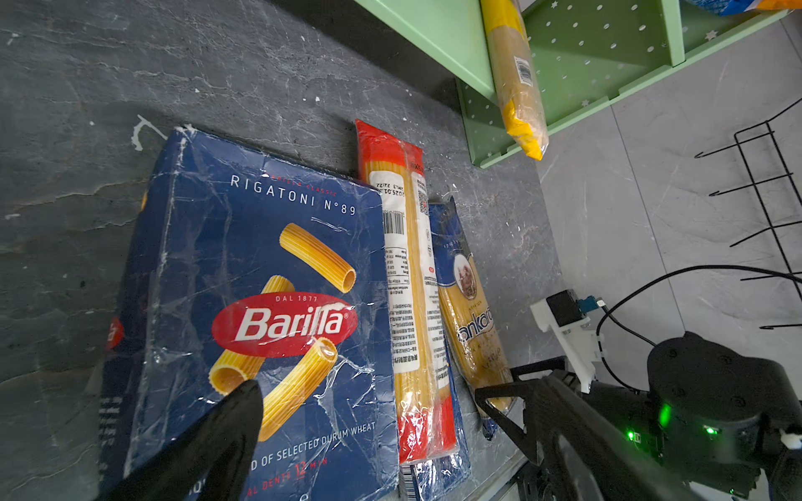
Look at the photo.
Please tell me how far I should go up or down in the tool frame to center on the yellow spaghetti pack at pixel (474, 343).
0.172 metres down.
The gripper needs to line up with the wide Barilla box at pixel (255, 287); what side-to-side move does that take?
0.082 metres to the left.
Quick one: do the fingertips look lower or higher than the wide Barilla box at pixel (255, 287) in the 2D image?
Lower.
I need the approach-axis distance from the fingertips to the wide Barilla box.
0.072 metres.
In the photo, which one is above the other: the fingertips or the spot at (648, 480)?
The fingertips.
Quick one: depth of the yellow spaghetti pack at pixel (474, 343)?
0.341 metres.
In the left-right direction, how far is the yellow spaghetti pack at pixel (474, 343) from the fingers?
0.094 metres to the right.
